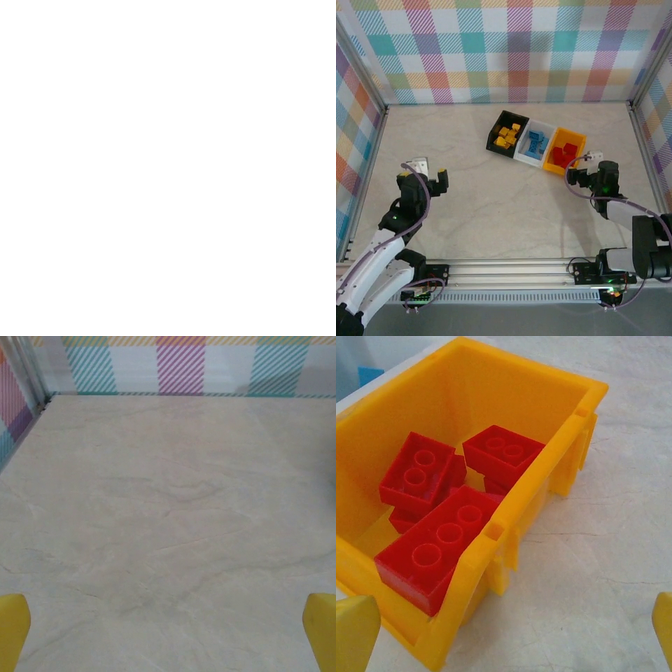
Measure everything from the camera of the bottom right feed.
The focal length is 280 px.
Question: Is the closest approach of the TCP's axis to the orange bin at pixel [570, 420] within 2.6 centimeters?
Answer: No.

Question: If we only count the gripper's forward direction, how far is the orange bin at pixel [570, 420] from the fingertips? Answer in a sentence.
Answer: The gripper's remaining advance to be level with the orange bin at pixel [570, 420] is 8.7 centimeters.

